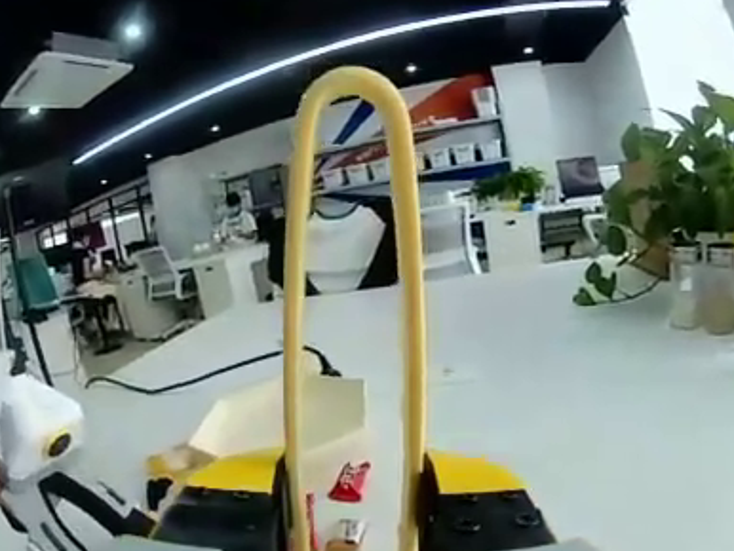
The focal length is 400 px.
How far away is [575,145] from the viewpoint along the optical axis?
14.151ft

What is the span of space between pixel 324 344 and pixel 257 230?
444.0 cm

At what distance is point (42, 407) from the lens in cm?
17.3

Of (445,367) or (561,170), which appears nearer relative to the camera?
(445,367)

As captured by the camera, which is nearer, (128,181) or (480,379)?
(480,379)

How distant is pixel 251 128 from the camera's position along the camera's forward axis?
17.050 feet

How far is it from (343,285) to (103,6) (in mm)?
2851

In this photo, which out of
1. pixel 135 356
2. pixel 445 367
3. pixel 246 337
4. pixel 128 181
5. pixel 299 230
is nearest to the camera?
pixel 299 230

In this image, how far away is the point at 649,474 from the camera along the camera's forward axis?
237mm

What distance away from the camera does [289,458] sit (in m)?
0.094

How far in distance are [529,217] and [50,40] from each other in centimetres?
364.2

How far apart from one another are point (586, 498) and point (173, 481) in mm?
394

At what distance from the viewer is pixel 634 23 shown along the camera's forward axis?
261.1 centimetres

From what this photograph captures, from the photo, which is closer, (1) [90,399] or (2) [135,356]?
(1) [90,399]

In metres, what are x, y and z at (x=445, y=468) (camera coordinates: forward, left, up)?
(0.090, -0.020, -0.048)

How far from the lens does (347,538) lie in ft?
0.818

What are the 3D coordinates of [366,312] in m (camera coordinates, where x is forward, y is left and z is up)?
(0.911, 0.002, -0.084)

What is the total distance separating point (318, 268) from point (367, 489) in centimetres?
97.0

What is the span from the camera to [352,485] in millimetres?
317

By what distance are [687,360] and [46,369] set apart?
222.9cm

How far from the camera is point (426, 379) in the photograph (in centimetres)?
52.4

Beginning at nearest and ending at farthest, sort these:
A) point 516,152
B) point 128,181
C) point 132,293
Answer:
1. point 132,293
2. point 516,152
3. point 128,181

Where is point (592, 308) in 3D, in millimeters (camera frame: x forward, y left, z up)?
(626, -398, -59)
